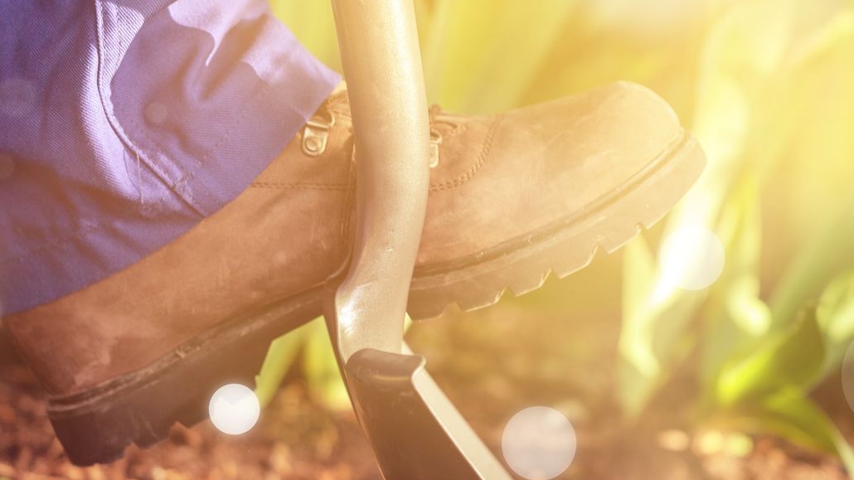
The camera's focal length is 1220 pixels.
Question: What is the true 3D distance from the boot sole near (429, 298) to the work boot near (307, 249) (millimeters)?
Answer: ~57 mm

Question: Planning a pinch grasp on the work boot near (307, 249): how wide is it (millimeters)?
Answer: ~93 mm

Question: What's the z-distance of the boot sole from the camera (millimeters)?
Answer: ~529 mm

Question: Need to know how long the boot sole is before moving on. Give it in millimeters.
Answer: ~304 mm

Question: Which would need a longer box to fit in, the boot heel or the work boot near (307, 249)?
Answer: the work boot

